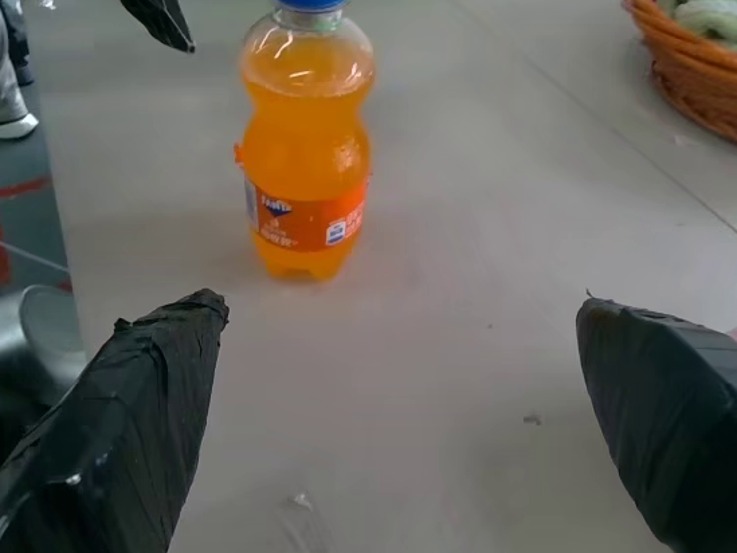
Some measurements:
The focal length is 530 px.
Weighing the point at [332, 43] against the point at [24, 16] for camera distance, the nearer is the point at [332, 43].
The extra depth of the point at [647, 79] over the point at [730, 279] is 14 centimeters.
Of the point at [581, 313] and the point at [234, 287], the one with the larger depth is the point at [234, 287].
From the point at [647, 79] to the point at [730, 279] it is 22 centimeters.
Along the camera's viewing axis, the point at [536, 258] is 31 centimeters out.
